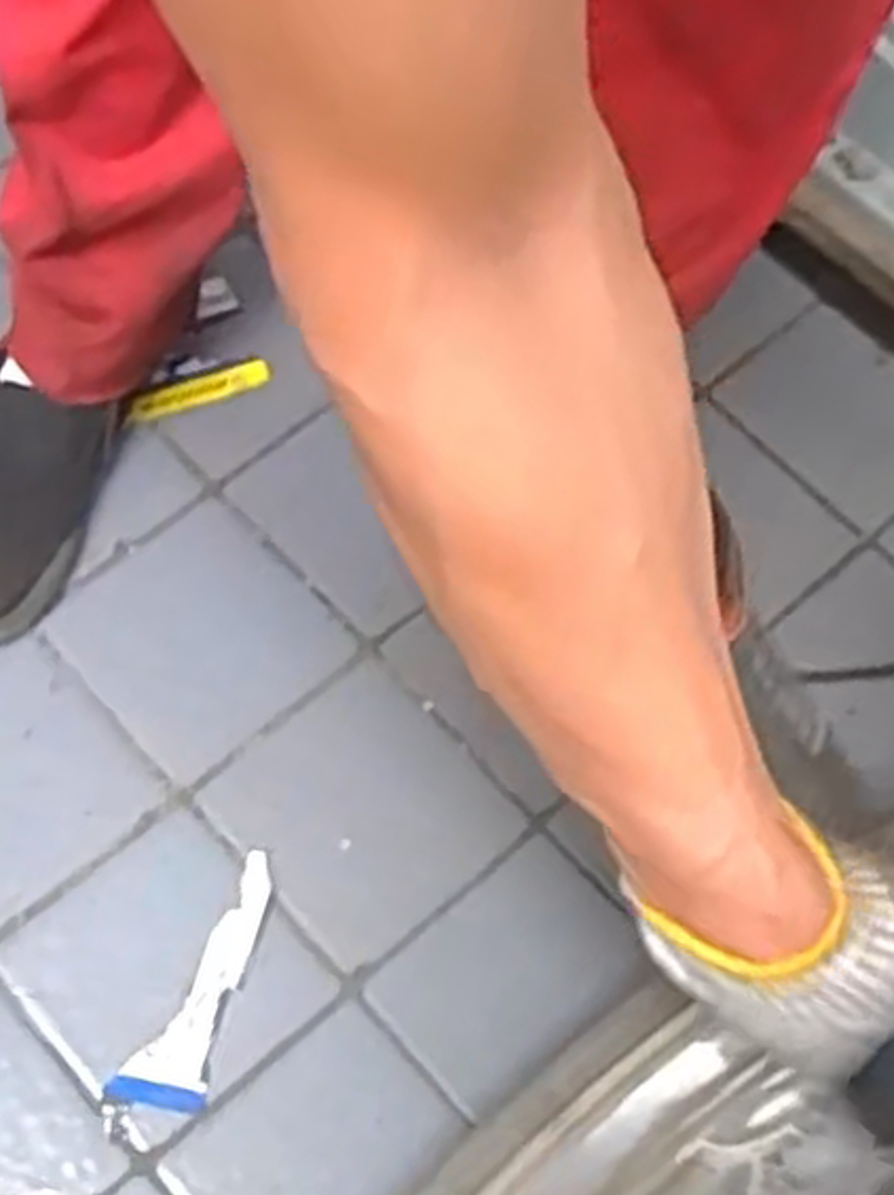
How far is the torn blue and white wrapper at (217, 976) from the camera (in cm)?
82.5
